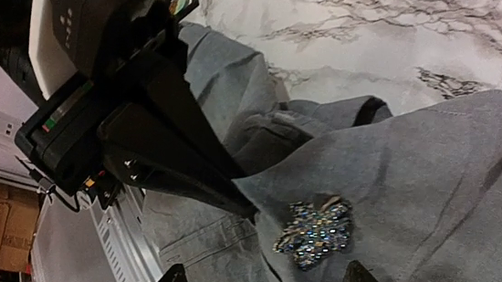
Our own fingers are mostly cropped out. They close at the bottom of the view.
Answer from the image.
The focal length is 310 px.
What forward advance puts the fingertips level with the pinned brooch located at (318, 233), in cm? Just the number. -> 3.7
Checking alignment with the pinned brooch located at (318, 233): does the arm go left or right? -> right
